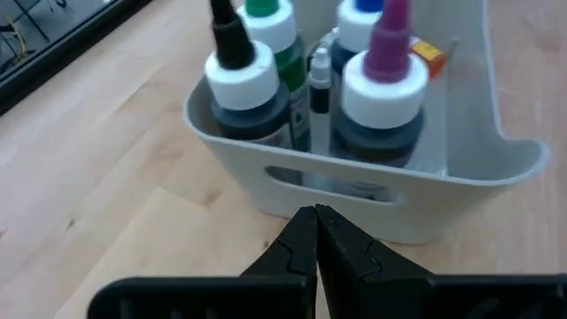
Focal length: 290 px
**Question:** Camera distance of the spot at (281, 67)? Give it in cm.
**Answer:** approximately 13.6 cm

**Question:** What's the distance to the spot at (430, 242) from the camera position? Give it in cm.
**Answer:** approximately 16.1 cm

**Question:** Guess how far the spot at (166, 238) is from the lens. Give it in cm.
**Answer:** approximately 18.3 cm

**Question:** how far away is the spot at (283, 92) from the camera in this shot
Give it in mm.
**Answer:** approximately 127 mm

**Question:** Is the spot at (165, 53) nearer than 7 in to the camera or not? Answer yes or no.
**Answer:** no

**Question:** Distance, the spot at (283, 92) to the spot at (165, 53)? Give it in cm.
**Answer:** approximately 23.2 cm

